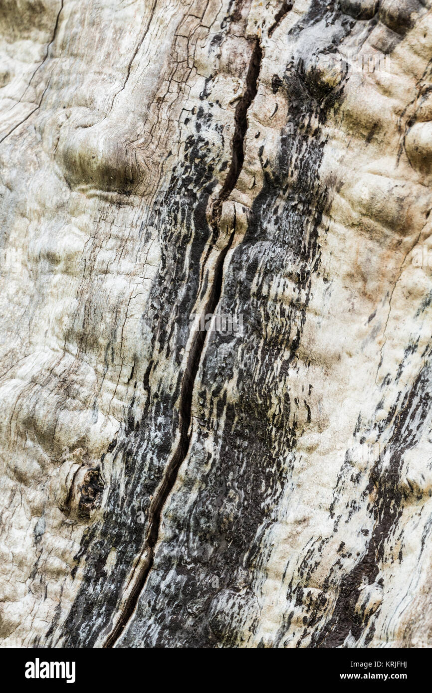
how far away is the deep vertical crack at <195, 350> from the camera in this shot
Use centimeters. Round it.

Looks like 39 cm.

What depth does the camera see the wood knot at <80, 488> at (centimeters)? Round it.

Somewhere near 39 cm.

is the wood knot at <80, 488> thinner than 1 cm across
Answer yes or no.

No.

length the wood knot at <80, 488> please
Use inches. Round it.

I'd put the wood knot at <80, 488> at 2 in.

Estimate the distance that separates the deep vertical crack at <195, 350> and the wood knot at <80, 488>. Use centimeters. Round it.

Roughly 11 cm in a straight line.

